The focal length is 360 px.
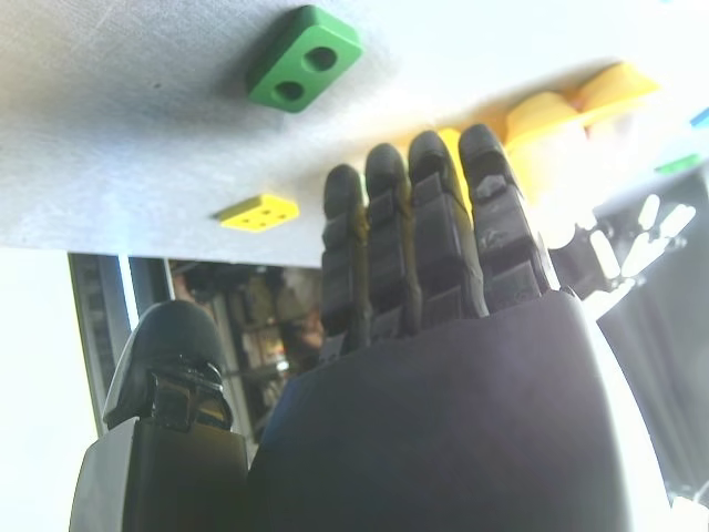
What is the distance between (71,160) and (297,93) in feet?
0.331

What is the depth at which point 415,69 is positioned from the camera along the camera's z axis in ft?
0.504

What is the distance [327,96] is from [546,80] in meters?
0.117

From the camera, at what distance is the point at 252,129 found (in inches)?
6.47

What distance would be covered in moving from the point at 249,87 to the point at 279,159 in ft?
0.216

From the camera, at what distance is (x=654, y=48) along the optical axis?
185 mm

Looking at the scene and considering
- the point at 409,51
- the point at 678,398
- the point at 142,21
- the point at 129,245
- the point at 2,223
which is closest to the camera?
the point at 142,21

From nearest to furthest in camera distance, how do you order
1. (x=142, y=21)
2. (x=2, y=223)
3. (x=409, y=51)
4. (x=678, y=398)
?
(x=142, y=21) < (x=409, y=51) < (x=2, y=223) < (x=678, y=398)

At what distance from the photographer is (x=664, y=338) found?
0.773 m

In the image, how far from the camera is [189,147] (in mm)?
165

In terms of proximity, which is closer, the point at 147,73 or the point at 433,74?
the point at 147,73

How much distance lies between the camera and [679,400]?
0.759 m

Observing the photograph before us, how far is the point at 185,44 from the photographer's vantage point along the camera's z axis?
0.111 m

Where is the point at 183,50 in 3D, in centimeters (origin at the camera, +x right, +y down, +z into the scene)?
(-6.1, -7.3, 11.3)

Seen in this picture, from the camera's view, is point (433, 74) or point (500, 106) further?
point (500, 106)

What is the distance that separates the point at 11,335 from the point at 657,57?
557 mm

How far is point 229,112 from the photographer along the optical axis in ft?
0.489

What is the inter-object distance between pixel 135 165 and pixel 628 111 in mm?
242

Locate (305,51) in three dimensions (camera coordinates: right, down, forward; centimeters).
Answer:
(-2.4, -7.5, 11.7)

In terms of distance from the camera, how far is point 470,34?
14.2cm

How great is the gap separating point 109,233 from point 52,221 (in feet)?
0.113

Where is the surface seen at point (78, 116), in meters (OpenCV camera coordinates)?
(-0.107, -0.059, 0.127)

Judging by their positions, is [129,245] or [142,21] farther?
[129,245]
